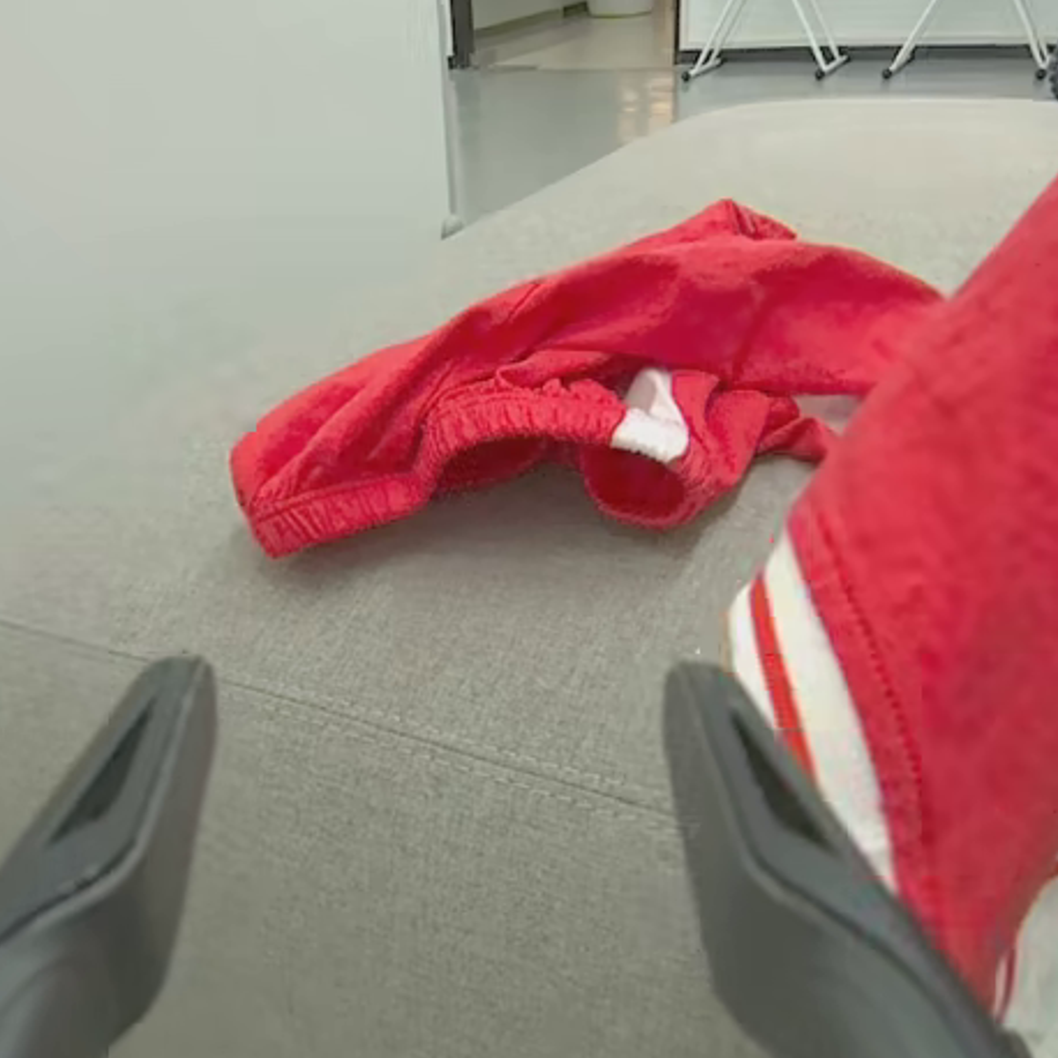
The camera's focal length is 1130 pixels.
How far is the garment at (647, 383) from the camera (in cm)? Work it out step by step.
Physical size ≈ 25.3 cm
Opposite edges: (261, 544), (906, 277)
Size in pixels = sqrt((906 - 261)^2 + (544 - 277)^2) = 698 px
Distance from the camera = focal length * physical size / size in pixels = 1130 * 25.3 / 698 = 41.0 cm
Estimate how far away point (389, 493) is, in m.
0.376
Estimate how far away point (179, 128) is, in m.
0.896
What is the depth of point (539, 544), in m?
0.381
